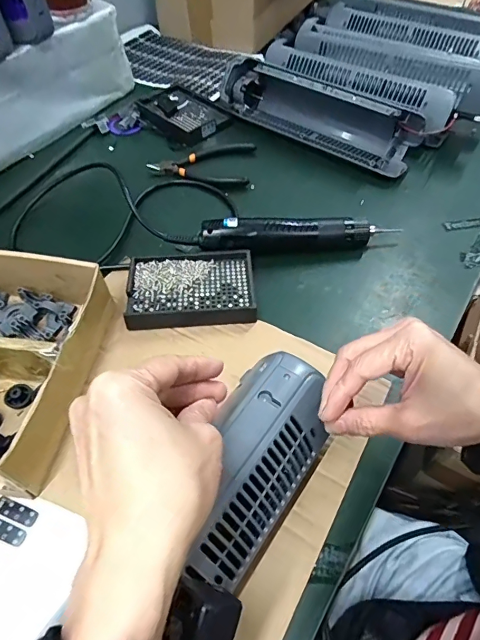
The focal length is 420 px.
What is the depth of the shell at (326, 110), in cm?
62.9
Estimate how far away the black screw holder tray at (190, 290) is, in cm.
46.0
